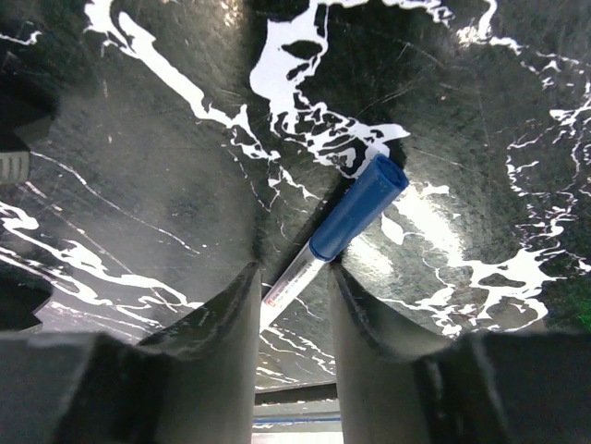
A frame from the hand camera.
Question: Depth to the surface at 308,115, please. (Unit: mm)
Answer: 92 mm

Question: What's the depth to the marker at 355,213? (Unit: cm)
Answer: 10.6 cm

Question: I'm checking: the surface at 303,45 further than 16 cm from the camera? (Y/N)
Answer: N

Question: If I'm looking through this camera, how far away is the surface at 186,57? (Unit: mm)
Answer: 83 mm

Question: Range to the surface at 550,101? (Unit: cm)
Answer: 8.2 cm

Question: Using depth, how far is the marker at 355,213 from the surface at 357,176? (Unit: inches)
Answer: 0.4 in

